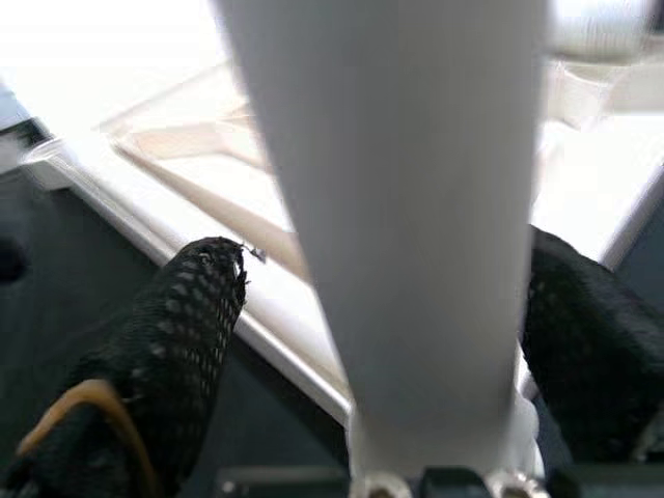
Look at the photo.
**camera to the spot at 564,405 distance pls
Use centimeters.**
6.7 centimeters

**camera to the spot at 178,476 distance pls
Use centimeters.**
6.1 centimeters

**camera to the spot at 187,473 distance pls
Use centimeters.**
6.2 centimeters

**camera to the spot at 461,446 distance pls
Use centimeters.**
7.8 centimeters

